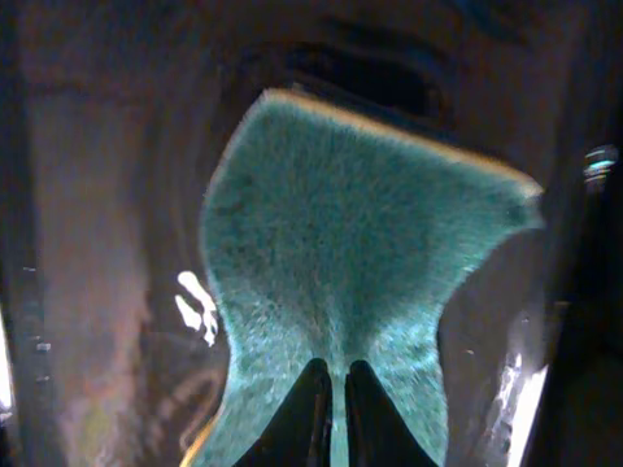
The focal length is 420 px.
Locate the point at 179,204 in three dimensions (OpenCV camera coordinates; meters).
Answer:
(-0.037, -0.008, 0.121)

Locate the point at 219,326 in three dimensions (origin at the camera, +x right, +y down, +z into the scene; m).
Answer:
(-0.027, 0.028, 0.129)

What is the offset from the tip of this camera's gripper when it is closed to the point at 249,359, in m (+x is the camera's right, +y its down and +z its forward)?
(-0.023, 0.005, 0.034)

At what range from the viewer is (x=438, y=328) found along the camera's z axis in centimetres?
12.7

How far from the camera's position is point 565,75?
10.7 centimetres

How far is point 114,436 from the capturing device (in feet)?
0.475

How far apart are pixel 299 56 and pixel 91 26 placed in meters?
0.053

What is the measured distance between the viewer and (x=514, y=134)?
111mm

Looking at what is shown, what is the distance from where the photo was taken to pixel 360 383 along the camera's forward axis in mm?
78

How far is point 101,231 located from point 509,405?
14.0 centimetres

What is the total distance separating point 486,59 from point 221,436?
13.7 cm

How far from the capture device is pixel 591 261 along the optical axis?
0.396 feet

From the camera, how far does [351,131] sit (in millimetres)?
112

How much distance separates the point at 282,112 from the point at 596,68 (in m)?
0.084

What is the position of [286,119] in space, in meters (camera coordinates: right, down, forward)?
(-0.006, -0.030, 0.112)

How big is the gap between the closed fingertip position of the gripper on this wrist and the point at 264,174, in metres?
0.057

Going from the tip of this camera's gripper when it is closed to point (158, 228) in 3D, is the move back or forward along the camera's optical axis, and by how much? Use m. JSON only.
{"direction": "forward", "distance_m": 0.029}

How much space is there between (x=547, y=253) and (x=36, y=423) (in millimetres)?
174

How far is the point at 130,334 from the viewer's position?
0.440ft

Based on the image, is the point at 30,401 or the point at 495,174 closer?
the point at 495,174

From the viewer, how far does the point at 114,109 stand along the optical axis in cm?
11.5

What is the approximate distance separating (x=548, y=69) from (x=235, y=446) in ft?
0.475

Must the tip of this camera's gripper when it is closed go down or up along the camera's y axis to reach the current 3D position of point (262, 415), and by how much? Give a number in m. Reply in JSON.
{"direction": "down", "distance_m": 0.024}
